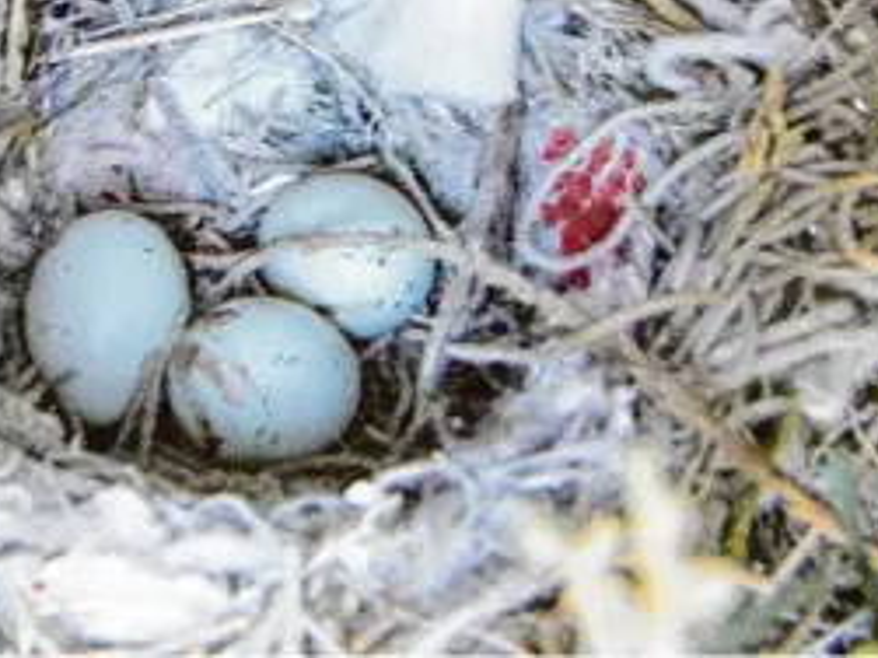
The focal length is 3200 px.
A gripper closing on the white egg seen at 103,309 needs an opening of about 1.3 cm.
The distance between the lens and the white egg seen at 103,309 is 27.8 cm.
